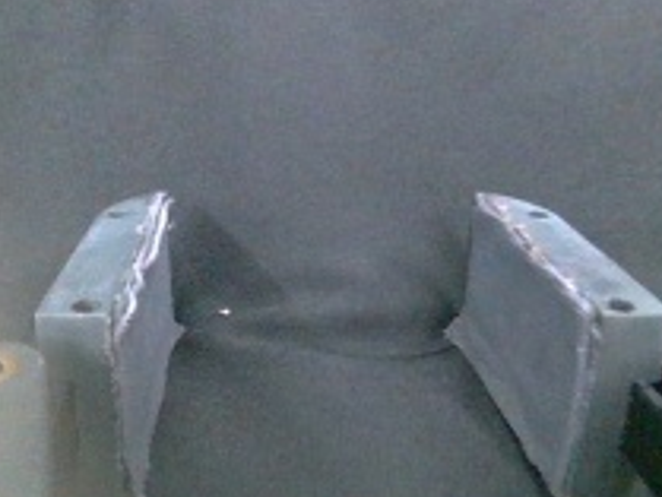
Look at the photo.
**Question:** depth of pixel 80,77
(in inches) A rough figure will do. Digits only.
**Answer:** 6

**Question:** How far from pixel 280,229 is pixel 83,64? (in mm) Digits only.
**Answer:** 68

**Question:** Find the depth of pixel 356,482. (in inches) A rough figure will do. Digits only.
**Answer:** 4

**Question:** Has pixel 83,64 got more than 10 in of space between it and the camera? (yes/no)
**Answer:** No.

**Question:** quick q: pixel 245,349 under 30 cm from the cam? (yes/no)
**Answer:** Yes.

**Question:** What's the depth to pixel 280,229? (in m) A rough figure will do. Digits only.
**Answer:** 0.15

